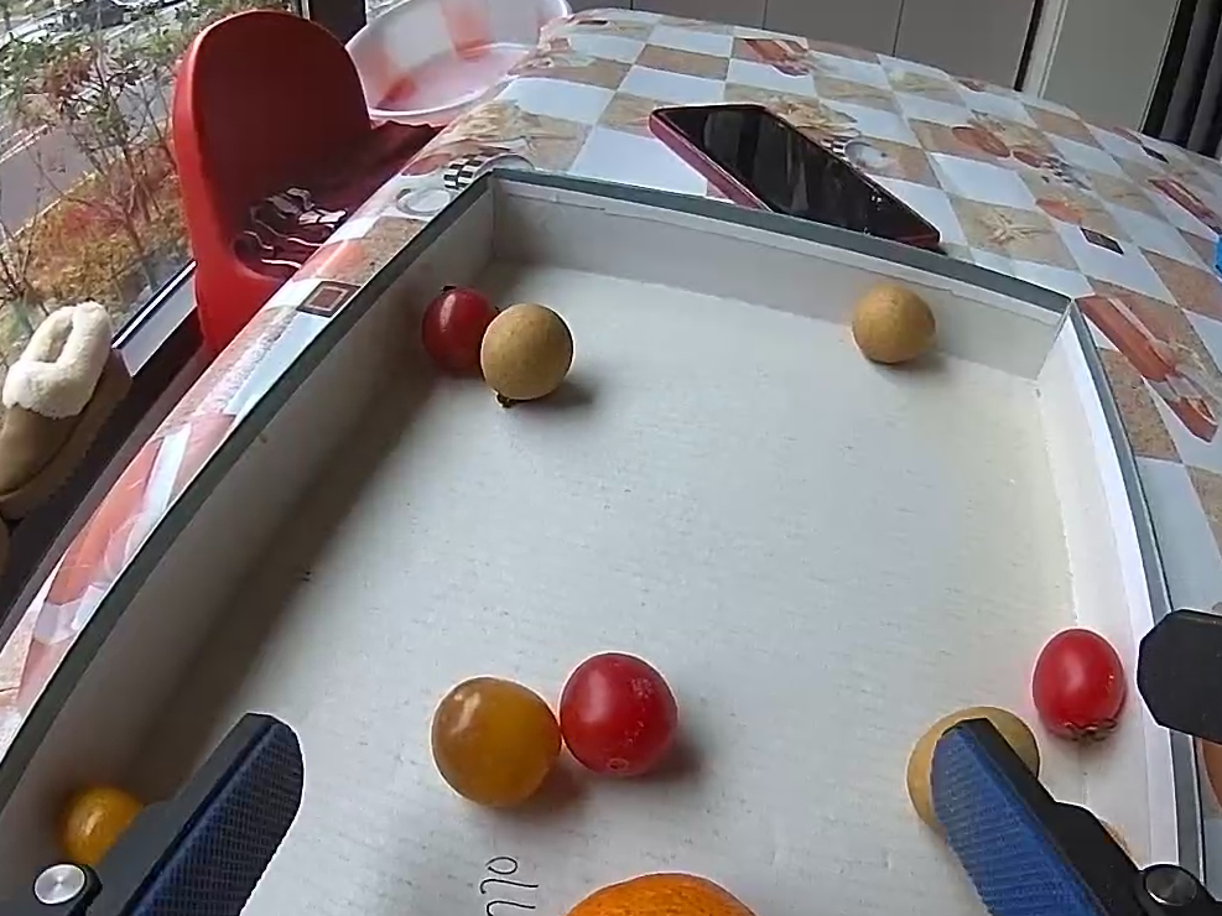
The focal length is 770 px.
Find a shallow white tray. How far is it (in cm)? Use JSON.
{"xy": [838, 546], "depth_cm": 18.6}
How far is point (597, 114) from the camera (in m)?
0.384
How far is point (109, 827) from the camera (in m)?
0.108
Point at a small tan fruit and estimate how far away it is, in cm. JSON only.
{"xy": [529, 345], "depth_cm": 19.8}
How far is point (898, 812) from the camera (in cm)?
13.8
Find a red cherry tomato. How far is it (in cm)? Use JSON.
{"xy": [618, 708], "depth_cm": 13.1}
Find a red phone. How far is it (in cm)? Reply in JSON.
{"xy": [742, 150], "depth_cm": 34.4}
